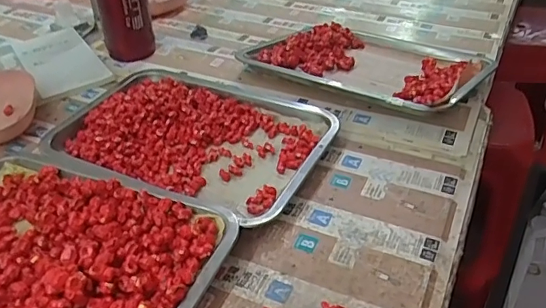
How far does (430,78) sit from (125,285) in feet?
1.526

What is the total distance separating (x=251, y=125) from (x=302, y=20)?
0.405m

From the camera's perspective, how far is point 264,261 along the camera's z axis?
1.487 ft

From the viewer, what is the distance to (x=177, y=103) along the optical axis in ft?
2.014

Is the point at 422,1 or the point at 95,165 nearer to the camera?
the point at 95,165

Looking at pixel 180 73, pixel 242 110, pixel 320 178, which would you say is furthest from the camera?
pixel 180 73

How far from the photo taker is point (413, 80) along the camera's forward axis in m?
0.661

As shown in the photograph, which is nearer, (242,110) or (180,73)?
(242,110)

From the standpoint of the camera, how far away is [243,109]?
632mm

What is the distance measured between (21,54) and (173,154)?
0.368 meters

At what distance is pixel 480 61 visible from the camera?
0.722m

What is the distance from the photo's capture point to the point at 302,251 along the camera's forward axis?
46.1 centimetres

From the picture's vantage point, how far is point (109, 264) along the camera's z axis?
0.422 m

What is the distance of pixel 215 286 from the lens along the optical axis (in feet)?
1.428

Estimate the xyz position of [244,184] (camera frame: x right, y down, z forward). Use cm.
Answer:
(-3.0, 3.2, 53.3)

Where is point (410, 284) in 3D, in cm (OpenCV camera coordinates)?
(11.7, 11.2, 42.7)

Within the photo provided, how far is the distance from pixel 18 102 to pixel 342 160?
42.5 cm

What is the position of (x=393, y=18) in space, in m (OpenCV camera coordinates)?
(0.222, -0.250, 0.924)

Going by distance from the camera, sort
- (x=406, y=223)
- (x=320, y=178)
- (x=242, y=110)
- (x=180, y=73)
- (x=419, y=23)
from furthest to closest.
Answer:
(x=419, y=23) > (x=180, y=73) > (x=242, y=110) > (x=320, y=178) > (x=406, y=223)

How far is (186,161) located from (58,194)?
0.137m

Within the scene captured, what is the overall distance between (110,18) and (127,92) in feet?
0.514

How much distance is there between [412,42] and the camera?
83.2cm

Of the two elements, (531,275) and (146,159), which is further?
(531,275)
